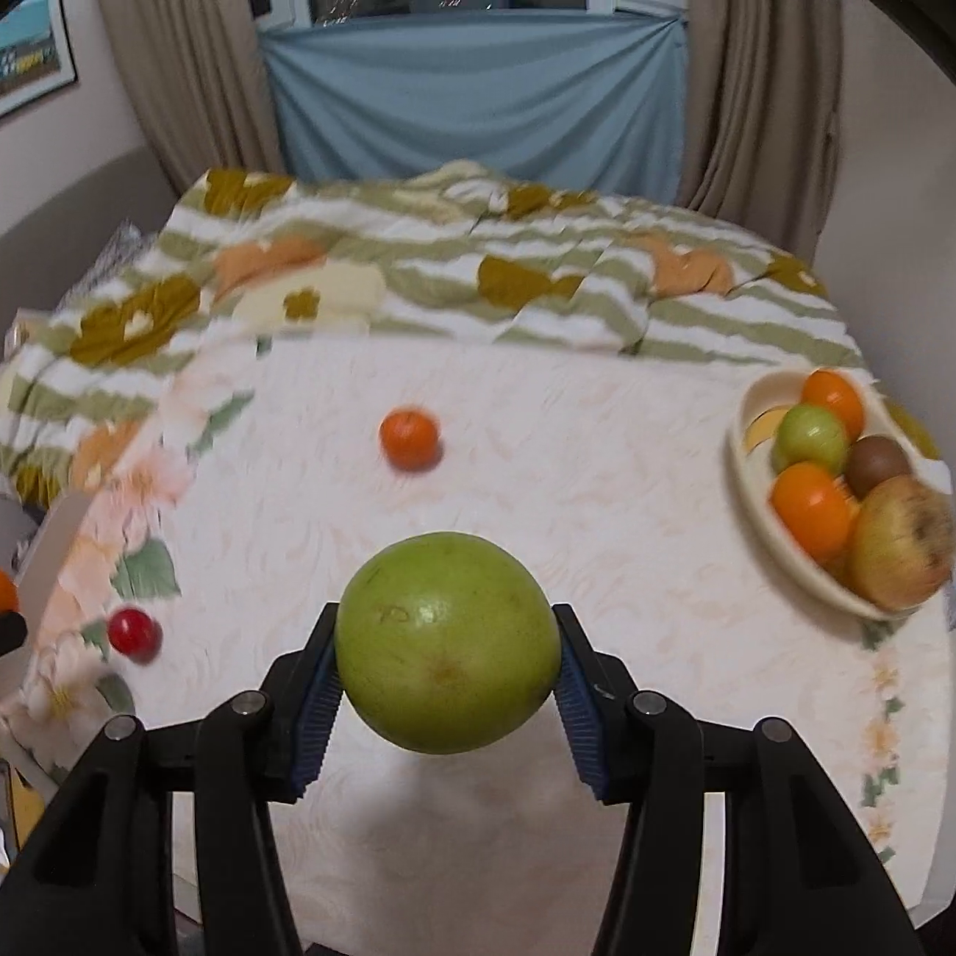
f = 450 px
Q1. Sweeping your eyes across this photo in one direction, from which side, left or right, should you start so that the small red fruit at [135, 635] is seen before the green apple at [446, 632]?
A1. Left

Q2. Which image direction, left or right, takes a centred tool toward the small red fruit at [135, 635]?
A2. Left

